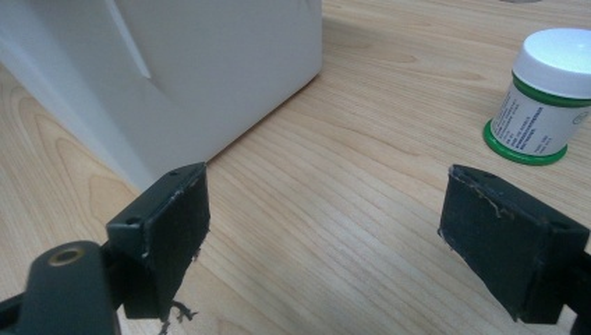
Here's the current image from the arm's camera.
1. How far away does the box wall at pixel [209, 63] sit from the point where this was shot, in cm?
14.5 centimeters
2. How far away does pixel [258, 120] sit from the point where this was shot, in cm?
19.5 centimeters
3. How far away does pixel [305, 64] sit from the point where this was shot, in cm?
20.8 centimeters
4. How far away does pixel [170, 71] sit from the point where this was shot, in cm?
13.1 centimeters
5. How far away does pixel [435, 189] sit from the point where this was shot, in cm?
15.4 centimeters
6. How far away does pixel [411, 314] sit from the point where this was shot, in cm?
11.6 centimeters
